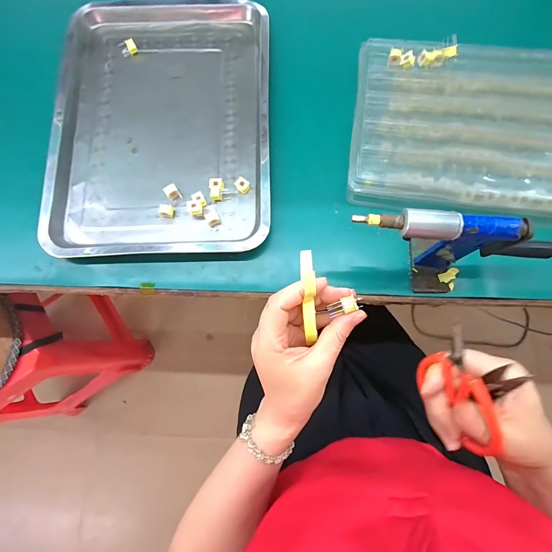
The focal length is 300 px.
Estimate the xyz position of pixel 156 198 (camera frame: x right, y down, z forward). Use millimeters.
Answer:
(-158, -102, 395)

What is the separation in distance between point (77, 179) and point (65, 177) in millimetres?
13

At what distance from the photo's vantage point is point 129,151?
0.417 metres

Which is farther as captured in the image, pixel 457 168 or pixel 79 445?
pixel 79 445

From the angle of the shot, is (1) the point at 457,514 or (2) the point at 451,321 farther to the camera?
(2) the point at 451,321

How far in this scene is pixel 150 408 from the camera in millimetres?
1069

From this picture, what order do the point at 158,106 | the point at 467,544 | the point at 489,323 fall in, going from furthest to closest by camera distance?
the point at 489,323, the point at 158,106, the point at 467,544

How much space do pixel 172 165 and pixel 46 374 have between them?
63.5 centimetres

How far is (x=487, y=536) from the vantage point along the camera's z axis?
0.641ft

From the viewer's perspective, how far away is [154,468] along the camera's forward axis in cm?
104.4

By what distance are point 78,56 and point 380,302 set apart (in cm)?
54.4

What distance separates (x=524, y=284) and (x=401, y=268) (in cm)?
38.6

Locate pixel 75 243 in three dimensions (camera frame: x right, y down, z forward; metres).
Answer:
(-0.257, -0.042, 0.384)

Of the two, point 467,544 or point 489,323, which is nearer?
point 467,544

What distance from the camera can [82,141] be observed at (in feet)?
1.361

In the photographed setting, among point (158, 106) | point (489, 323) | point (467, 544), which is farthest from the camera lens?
point (489, 323)

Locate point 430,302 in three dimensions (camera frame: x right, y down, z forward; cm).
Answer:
(18.8, 3.2, 36.7)

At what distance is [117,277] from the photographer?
37.9 centimetres

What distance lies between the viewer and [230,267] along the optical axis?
0.380 metres

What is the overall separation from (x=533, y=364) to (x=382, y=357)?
83.9 centimetres

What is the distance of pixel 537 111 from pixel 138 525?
1.446 m

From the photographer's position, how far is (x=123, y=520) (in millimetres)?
1001

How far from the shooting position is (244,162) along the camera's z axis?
1.315 feet
